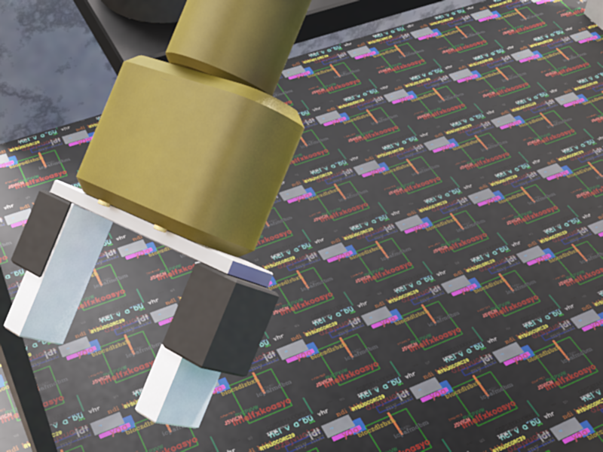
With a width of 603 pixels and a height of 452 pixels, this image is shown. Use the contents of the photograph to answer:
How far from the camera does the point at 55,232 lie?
0.407m

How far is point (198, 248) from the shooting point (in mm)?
361

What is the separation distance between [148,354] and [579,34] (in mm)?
1262

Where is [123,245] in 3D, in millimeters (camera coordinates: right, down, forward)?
(-325, 35, 1827)

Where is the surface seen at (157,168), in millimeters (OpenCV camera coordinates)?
(-53, -21, 373)

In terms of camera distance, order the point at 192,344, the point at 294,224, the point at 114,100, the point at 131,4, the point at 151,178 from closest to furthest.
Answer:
1. the point at 192,344
2. the point at 151,178
3. the point at 114,100
4. the point at 131,4
5. the point at 294,224

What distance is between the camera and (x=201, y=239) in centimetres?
36.1

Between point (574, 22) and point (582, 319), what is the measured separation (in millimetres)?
862

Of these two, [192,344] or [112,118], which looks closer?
[192,344]

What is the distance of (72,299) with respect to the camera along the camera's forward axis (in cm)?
42.1

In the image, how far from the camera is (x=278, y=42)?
0.381 metres

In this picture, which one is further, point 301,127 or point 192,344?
point 301,127

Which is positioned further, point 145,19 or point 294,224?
point 294,224

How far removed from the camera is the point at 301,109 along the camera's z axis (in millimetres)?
2088

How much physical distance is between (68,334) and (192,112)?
138.6cm

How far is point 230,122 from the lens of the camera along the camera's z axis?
35.9cm

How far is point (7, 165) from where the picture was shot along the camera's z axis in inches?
76.99

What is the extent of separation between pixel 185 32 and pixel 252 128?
5.0 cm

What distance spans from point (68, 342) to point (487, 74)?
1.074m

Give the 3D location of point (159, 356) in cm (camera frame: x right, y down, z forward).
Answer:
(-5.1, 4.7, 35.9)

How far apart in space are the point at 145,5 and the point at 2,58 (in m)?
1.175

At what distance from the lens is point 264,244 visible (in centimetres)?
183.8

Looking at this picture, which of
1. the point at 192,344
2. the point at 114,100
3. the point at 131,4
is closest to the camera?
the point at 192,344
